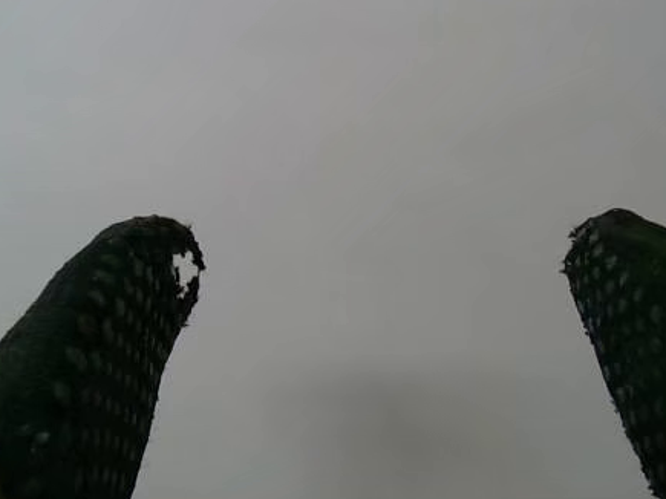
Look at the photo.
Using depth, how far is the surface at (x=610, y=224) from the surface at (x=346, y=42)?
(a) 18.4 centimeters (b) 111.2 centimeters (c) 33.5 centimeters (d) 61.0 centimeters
c
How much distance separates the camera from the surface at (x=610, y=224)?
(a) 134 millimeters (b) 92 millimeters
b
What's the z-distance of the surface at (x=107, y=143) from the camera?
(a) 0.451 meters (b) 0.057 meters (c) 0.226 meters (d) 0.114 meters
a
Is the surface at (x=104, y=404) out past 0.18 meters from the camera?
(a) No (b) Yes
a
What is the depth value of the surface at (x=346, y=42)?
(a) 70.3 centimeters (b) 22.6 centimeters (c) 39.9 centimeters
c
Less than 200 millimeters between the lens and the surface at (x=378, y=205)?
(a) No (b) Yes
a
